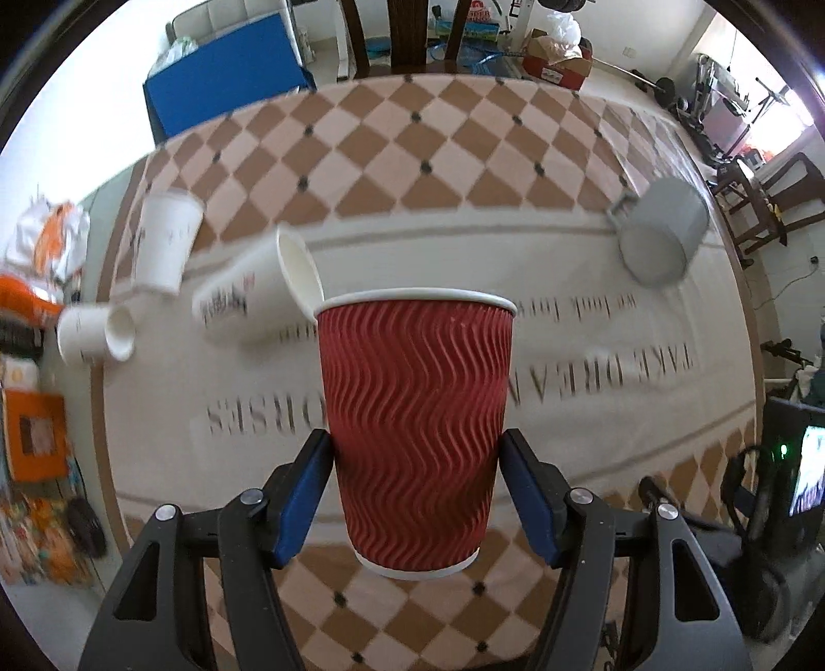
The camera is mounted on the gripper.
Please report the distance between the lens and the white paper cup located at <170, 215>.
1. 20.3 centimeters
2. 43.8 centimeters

1

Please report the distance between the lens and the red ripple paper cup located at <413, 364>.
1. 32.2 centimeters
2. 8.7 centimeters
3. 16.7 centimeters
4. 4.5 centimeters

2

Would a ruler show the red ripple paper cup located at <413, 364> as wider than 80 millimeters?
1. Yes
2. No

2

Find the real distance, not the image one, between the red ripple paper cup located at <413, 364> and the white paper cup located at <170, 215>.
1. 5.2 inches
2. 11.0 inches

2

